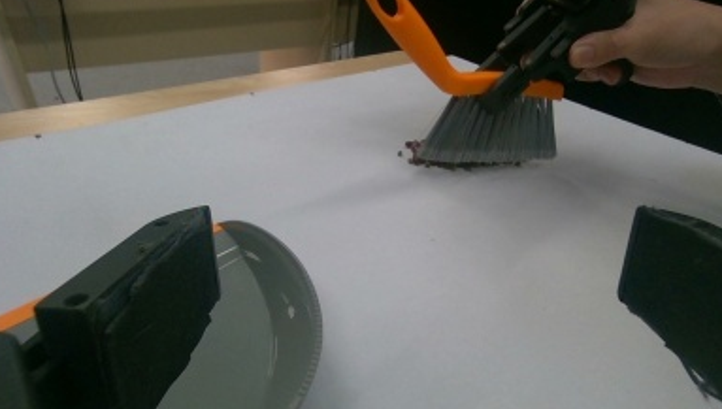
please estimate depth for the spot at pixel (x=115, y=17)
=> 51.6 inches
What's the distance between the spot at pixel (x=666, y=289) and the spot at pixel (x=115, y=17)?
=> 63.1 inches
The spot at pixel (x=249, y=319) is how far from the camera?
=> 8.5 inches
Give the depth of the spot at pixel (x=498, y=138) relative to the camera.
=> 14.2 inches
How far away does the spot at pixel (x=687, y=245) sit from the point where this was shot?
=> 3.0 inches
